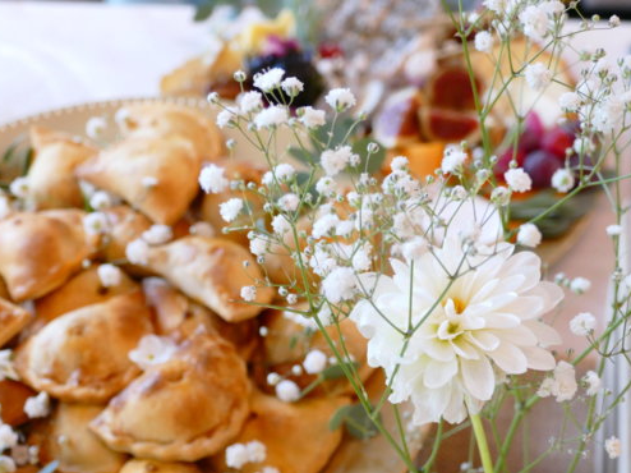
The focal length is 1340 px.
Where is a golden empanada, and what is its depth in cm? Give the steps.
Location: (180, 404)
Endpoints: (109, 445), (244, 366)
Span in pixels = √((244 - 109)² + (445 - 366)²) = 156 px
Real span ≈ 8.7 cm
Distance from the camera = focal length · real span / span in pixels = 1340 · 8.7 / 156 = 74.7 cm
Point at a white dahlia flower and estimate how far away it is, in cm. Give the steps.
Location: (459, 326)
Endpoints: (369, 359), (558, 288)
Span in pixels = √((558 - 369)² + (359 - 288)²) = 202 px
Real span ≈ 8.0 cm
Distance from the camera = focal length · real span / span in pixels = 1340 · 8.0 / 202 = 53.1 cm
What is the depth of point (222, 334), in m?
0.801
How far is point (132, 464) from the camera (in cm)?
74.9
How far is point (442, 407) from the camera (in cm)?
52.8
